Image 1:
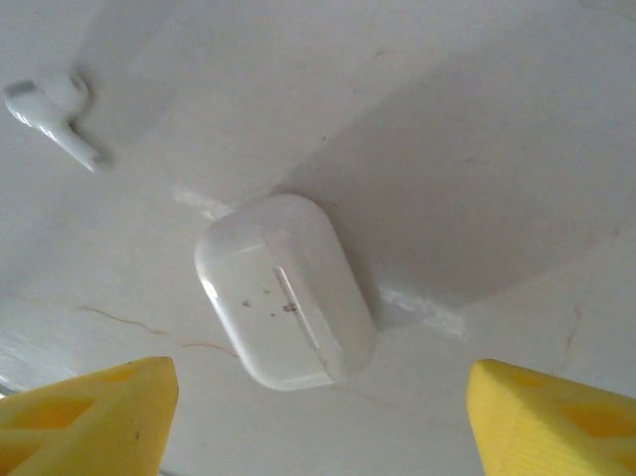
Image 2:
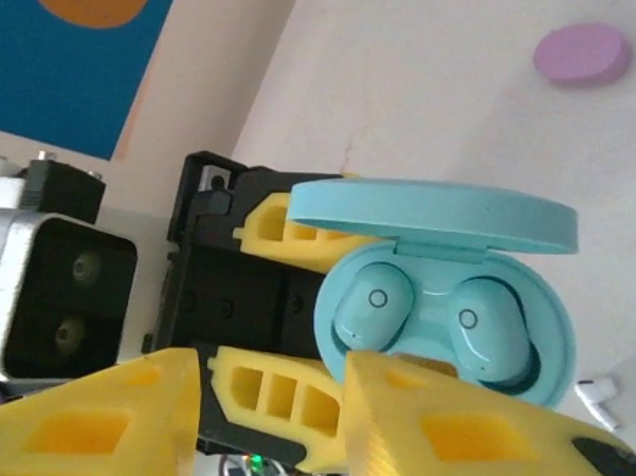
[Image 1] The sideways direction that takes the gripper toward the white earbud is left.
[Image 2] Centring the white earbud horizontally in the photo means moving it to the left.
